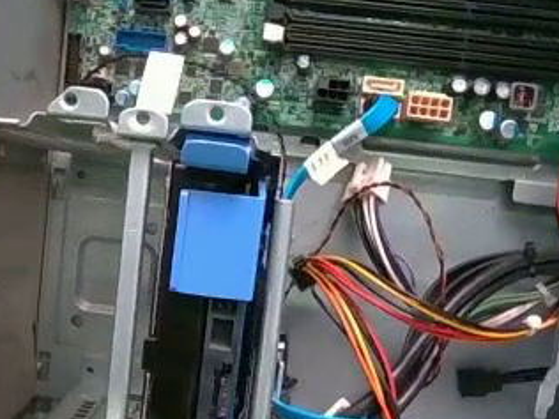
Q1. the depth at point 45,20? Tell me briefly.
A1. That's 0.288m.

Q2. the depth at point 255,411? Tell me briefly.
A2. That's 0.188m.

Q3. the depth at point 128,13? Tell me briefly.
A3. That's 0.312m.

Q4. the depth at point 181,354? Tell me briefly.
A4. That's 0.180m.

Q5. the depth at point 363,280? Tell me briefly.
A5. That's 0.279m.

